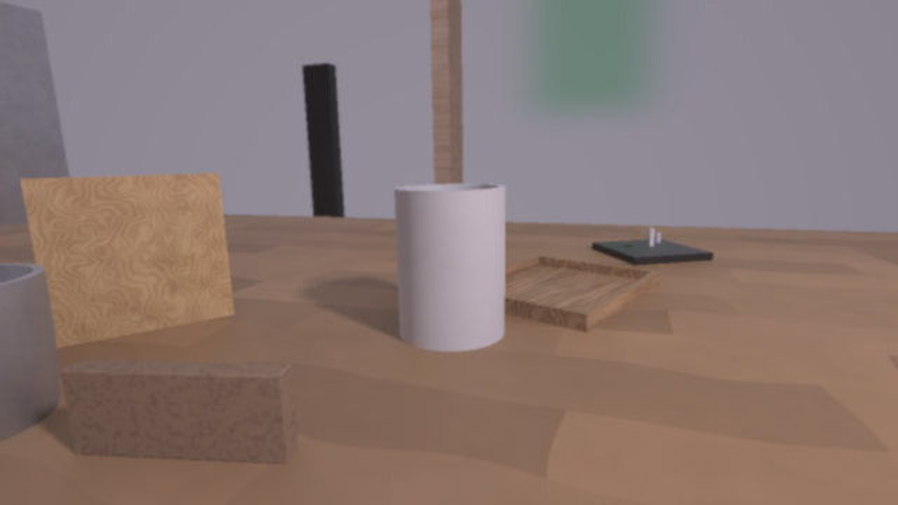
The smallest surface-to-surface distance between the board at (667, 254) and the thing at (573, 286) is 2.3 inches.
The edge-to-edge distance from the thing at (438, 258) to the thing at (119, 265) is 5.0 inches.
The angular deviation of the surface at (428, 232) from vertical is 0 degrees.
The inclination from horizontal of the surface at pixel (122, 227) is 90 degrees.
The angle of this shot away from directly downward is 79 degrees.
